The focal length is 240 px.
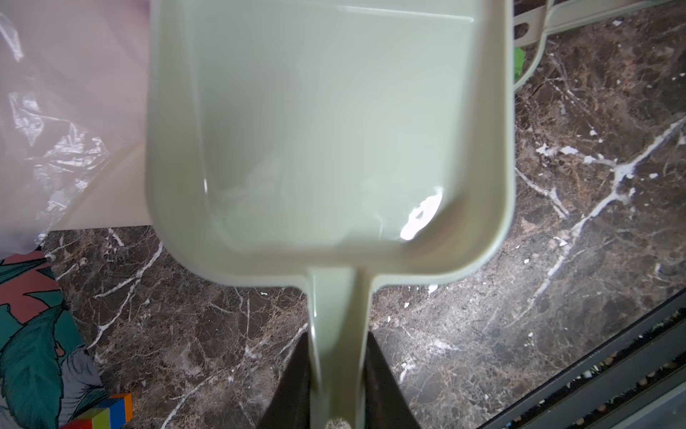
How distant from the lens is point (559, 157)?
0.860 ft

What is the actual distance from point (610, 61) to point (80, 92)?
1.545 feet

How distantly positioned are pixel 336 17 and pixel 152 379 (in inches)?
18.51

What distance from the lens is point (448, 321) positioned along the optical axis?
27.3 centimetres

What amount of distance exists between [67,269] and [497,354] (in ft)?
2.052

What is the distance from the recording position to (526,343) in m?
0.257

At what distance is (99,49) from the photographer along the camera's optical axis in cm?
14.8

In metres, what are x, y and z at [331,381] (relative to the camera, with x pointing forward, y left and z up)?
(0.074, 0.002, -0.050)

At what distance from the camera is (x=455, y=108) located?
9.3cm

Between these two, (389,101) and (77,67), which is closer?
(389,101)

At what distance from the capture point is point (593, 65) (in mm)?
261

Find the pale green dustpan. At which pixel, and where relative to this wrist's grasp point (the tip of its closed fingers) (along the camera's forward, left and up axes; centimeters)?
(326, 129), offset (-0.2, 0.3, 7.8)

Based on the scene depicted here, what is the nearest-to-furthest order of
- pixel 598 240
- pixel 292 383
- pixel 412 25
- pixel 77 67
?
1. pixel 292 383
2. pixel 412 25
3. pixel 77 67
4. pixel 598 240

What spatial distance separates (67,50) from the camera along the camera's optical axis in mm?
134

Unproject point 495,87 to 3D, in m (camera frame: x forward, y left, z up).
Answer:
(0.088, -0.058, 0.041)

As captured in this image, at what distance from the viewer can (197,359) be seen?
332 millimetres

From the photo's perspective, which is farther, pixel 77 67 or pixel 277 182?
pixel 77 67

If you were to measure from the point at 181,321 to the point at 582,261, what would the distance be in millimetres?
496
